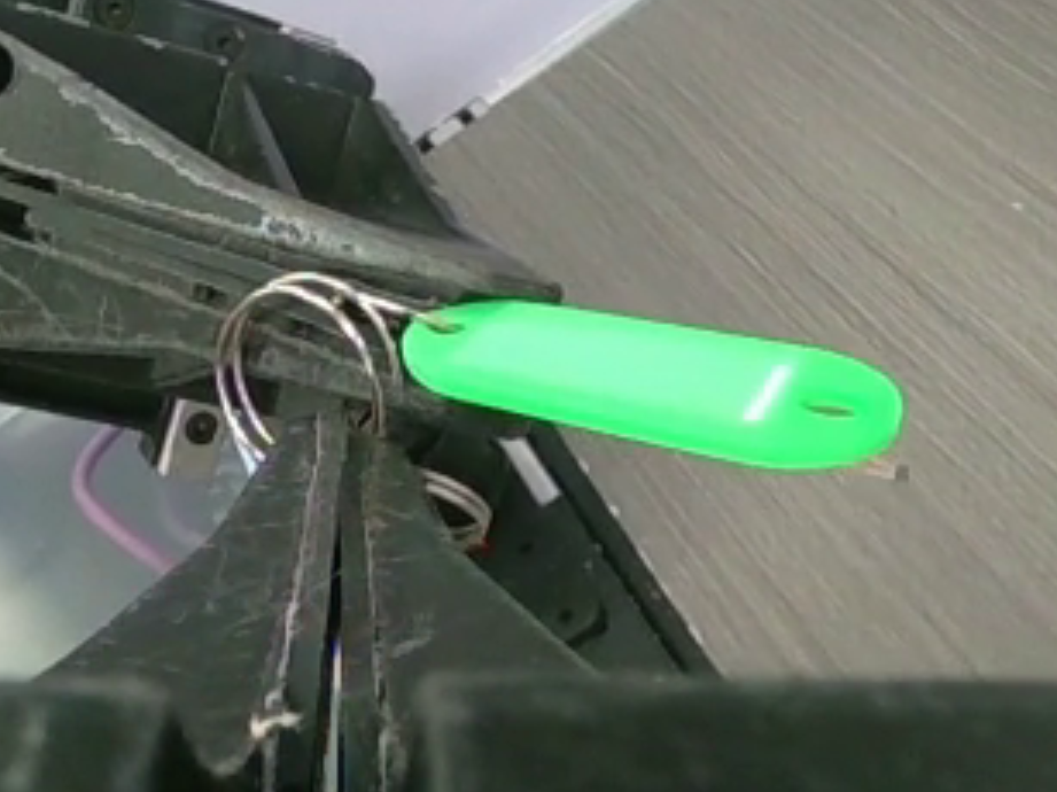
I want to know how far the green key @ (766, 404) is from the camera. 12.3 centimeters
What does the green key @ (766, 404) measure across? 1.2 centimeters
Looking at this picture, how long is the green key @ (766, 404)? 5.3 centimeters
